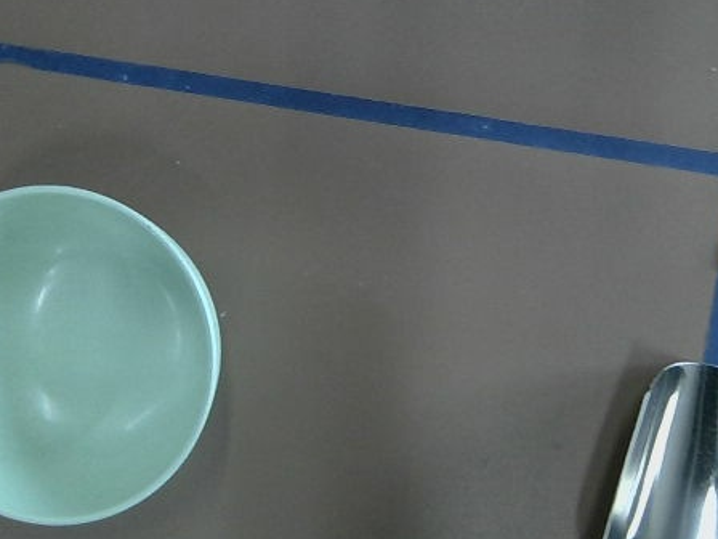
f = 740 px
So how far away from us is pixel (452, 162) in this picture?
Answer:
Approximately 0.334 metres.
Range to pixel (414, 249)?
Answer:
Approximately 0.338 metres.
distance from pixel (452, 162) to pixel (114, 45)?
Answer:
Approximately 0.167 metres.
